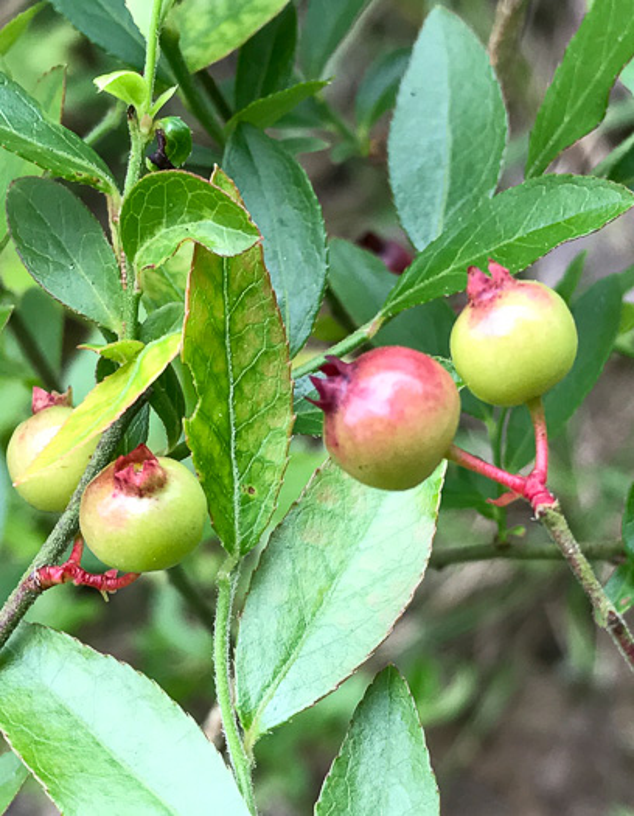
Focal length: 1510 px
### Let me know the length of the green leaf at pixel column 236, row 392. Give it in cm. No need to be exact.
~3 centimeters.

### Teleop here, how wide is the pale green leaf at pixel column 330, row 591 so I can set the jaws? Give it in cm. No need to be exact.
~1 centimeter.

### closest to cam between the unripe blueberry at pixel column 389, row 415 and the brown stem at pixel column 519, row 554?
The unripe blueberry.

